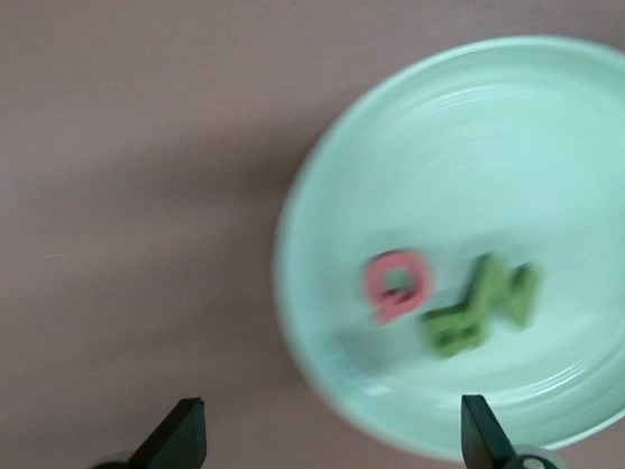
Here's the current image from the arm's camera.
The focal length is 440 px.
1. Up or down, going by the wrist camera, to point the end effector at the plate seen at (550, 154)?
Up
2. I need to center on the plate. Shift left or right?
Right
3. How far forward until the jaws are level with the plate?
4.2 cm
